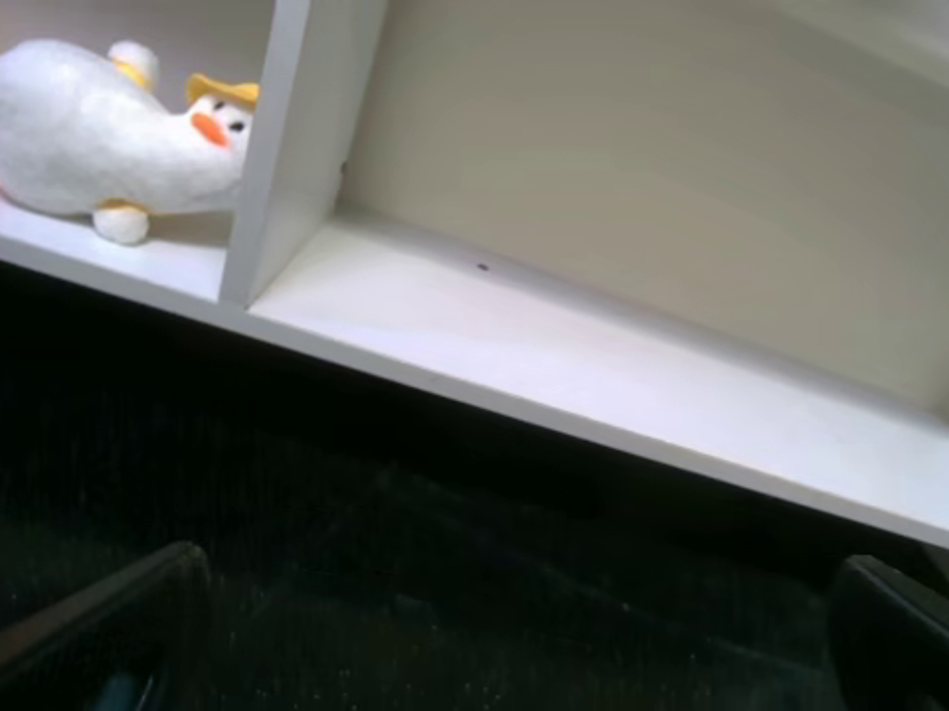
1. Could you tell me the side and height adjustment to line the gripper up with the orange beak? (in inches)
left 6 inches; up 1 inch
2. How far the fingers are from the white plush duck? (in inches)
12 inches
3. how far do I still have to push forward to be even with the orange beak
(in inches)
10 inches
